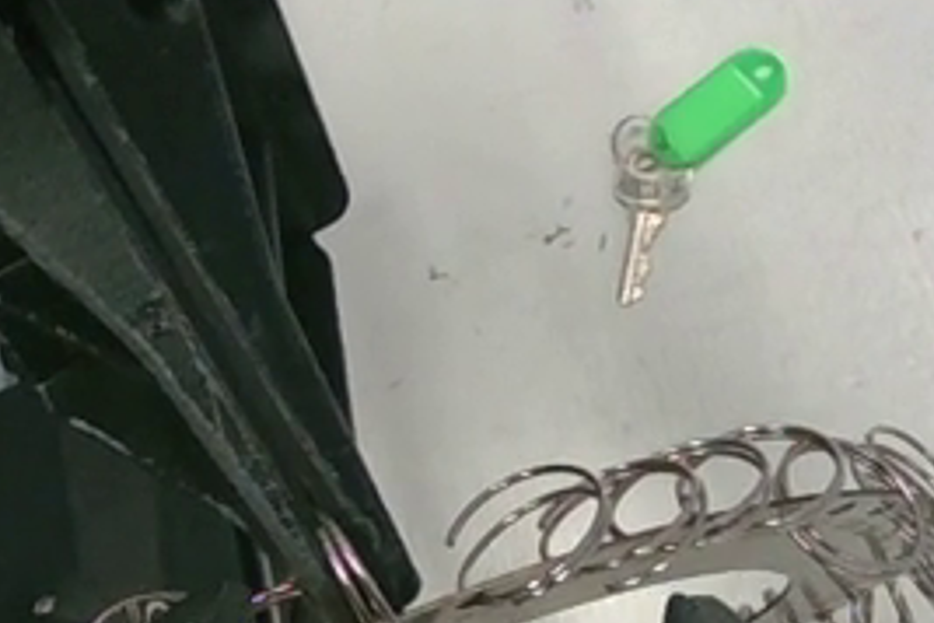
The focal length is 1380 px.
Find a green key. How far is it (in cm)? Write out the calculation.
Location: (743, 89)
Opposite edges: (655, 156), (780, 60)
Apparent size = sqrt((780 - 655)^2 + (156 - 60)^2) = 158 px
Physical size ≈ 4.9 cm
Depth = focal length * physical size / apparent size = 1380 * 4.9 / 158 = 42.8 cm
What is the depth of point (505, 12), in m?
0.48
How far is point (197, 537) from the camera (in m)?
0.48
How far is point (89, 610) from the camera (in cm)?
48.3
